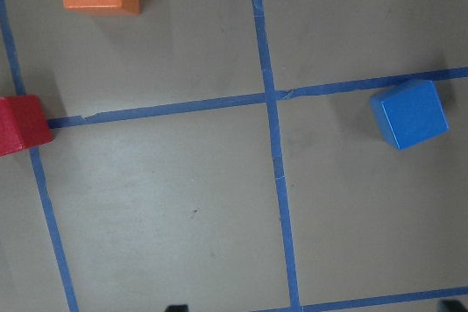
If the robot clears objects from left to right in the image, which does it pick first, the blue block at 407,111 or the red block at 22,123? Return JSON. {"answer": "the red block"}
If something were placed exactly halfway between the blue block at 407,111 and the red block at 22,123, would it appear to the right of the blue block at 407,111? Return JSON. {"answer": "no"}
